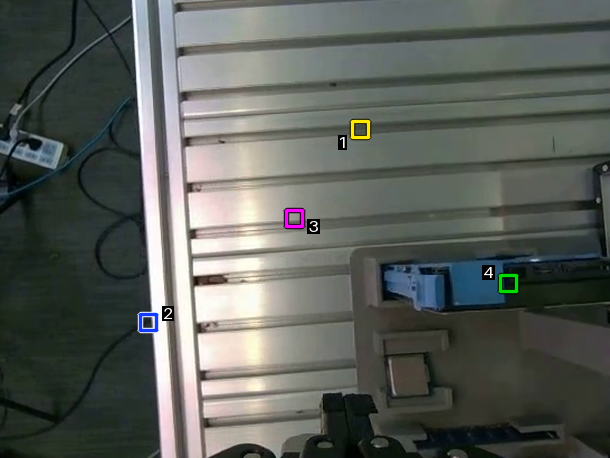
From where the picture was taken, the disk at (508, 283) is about 0.221 m away.
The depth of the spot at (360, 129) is 0.391 m.
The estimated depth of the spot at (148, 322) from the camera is 1.203 m.
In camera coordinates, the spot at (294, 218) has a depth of 0.382 m.
